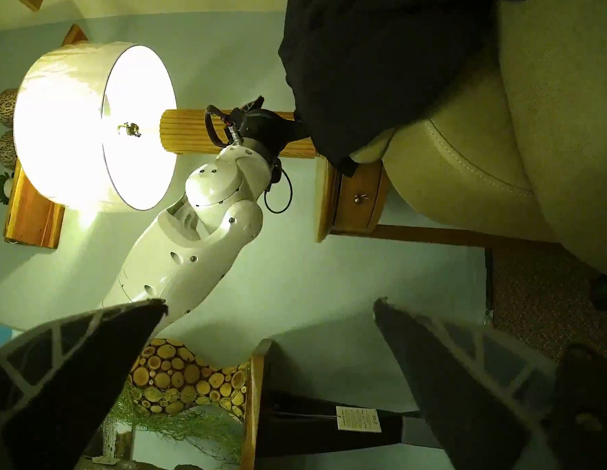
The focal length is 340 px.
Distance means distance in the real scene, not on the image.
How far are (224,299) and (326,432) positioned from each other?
21.43 inches

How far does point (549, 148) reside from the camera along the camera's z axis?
0.250 m

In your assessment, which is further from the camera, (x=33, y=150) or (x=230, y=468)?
(x=230, y=468)

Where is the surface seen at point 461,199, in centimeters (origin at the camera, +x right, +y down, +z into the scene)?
(16.3, -3.6, 34.6)

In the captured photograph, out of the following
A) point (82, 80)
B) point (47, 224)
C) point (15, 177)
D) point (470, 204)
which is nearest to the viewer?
point (470, 204)

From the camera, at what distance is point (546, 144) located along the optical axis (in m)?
0.251

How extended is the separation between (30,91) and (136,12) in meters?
1.034

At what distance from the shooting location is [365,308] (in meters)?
1.136

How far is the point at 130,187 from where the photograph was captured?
873 mm

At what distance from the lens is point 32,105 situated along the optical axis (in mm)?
632

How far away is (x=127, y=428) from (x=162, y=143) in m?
0.911

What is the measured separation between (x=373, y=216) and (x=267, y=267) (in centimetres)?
53.1

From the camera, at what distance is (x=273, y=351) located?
1.095 meters

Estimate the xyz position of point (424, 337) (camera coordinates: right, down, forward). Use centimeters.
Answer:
(3.2, 2.7, 9.0)

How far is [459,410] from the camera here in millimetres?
75

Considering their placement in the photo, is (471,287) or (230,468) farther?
(471,287)

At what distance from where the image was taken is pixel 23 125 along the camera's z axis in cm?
63.8

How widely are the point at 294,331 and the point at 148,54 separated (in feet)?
3.139

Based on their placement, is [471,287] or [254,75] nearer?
[471,287]

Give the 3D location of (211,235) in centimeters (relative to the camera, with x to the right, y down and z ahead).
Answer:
(-11.0, 0.1, 39.4)

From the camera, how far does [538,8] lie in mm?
229

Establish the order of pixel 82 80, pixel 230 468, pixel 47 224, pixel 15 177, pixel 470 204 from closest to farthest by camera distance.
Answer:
1. pixel 470 204
2. pixel 82 80
3. pixel 230 468
4. pixel 15 177
5. pixel 47 224

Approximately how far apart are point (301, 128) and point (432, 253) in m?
0.845
